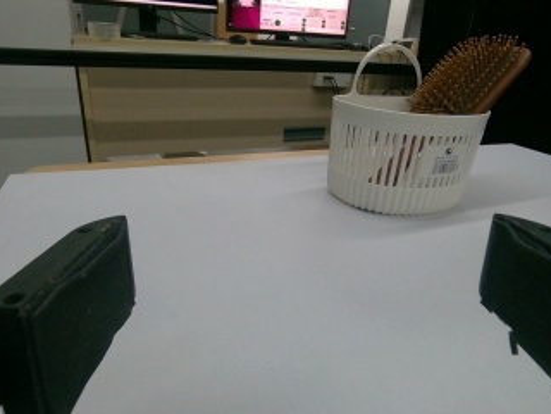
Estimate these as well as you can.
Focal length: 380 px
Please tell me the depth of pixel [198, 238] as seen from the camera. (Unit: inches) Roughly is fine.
Looks like 12 in.
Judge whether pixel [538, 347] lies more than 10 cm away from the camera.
No.
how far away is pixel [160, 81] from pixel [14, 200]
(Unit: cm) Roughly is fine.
113 cm
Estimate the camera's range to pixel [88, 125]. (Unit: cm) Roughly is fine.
Depth: 133 cm.
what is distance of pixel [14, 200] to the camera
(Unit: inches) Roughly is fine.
The depth is 14 in.
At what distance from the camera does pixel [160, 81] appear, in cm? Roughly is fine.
It's about 136 cm away.
